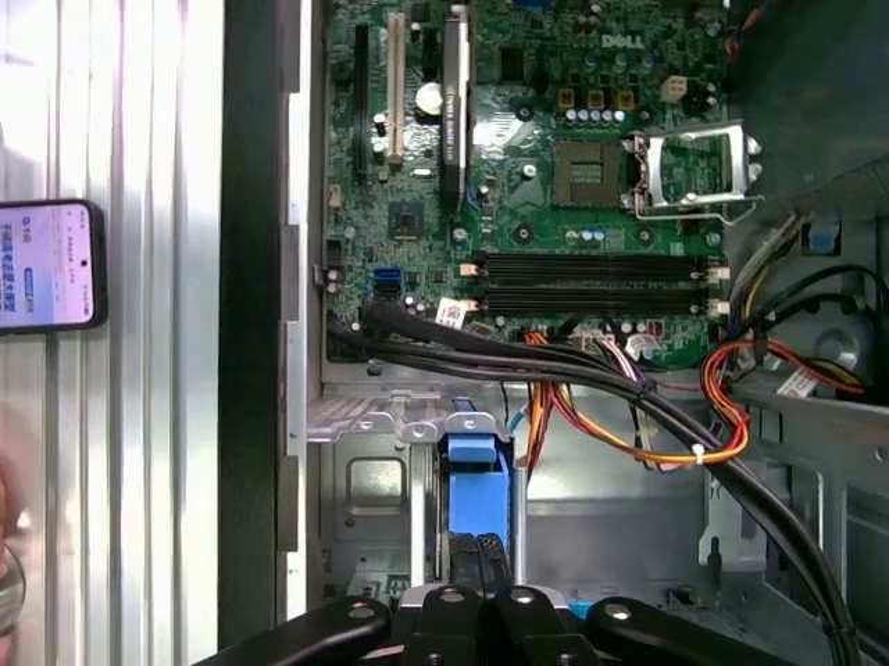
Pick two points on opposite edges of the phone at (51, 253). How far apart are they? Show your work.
True size ≈ 7.9 cm
Endpoints: (50, 200), (54, 330)
Size in pixels = √((54 - 50)² + (330 - 200)²) = 130 px
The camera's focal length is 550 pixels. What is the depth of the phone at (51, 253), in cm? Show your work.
Distance from the camera = focal length · true size / size in pixels = 550 · 7.9 / 130 = 33.4 cm
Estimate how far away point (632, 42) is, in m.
0.34
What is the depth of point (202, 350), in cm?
34.7
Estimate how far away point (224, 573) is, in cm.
17.4
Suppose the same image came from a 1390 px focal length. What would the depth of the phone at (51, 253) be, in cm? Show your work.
Distance from the camera = focal length · true size / size in pixels = 1390 · 7.9 / 130 = 84.5 cm
